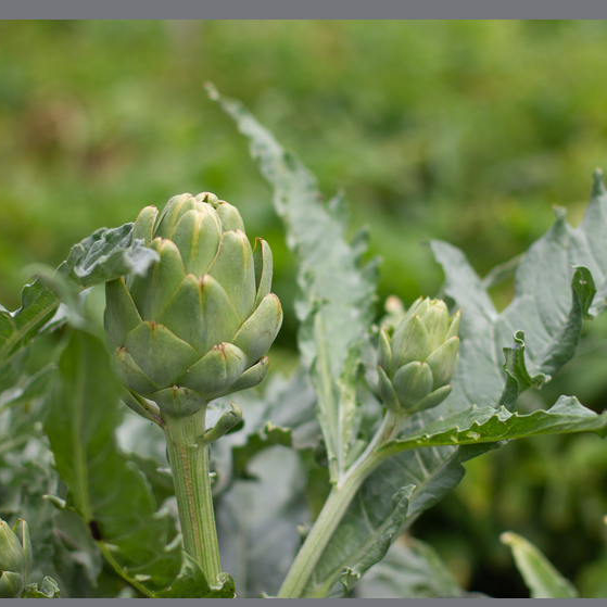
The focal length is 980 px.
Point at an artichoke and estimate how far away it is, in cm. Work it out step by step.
Pixel: (193, 307)
Edges: (176, 416), (211, 194)
Apparent span = sqrt((211 - 176)**2 + (416 - 194)**2) = 225 px
Real span ~ 9.4 cm
Distance = focal length * real span / apparent span = 980 * 9.4 / 225 = 40.9 cm
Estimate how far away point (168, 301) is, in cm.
40.4
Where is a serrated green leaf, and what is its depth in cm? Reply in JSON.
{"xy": [535, 312], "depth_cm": 52.0}
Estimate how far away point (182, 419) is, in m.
0.43
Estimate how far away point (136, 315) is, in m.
0.41
